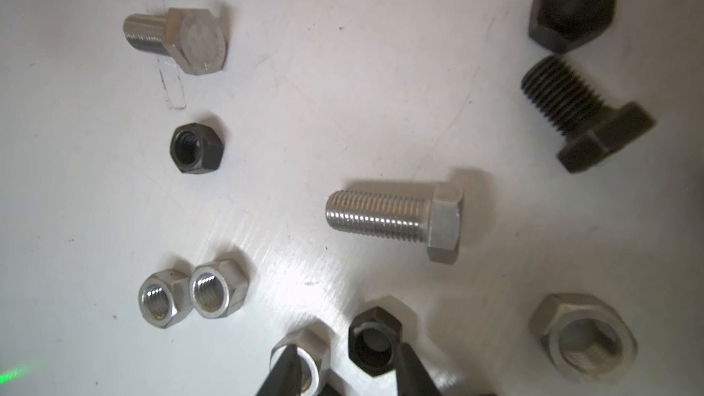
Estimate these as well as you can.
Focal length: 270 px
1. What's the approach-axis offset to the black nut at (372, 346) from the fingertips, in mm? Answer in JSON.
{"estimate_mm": 16}
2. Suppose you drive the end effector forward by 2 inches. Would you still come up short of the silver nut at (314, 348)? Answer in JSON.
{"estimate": false}
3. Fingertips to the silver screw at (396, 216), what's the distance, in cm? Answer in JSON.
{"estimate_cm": 5.0}
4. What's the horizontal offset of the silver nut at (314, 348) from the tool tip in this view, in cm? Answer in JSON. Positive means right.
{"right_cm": -1.4}
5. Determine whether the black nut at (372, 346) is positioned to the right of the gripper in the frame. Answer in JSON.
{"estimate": true}
